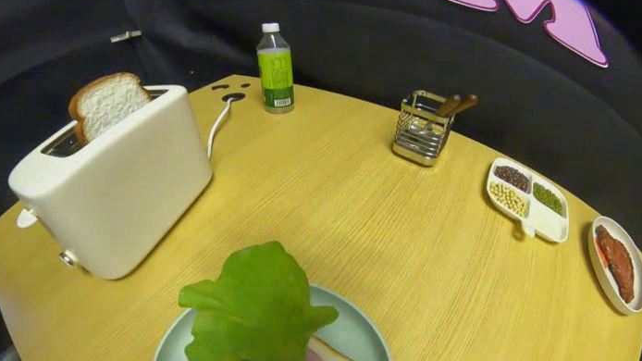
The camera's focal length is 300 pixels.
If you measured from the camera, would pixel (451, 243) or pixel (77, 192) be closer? pixel (77, 192)
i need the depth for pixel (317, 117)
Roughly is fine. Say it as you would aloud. sixty centimetres
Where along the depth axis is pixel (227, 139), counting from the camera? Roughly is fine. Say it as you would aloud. fifty-three centimetres
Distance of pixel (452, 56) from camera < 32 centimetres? no
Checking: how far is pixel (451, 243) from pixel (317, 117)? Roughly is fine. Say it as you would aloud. thirty-eight centimetres
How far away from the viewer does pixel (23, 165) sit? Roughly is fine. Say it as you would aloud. twenty centimetres
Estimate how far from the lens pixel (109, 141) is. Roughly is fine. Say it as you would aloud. twenty-three centimetres
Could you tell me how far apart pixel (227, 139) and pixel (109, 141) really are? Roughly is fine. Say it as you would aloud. thirty centimetres
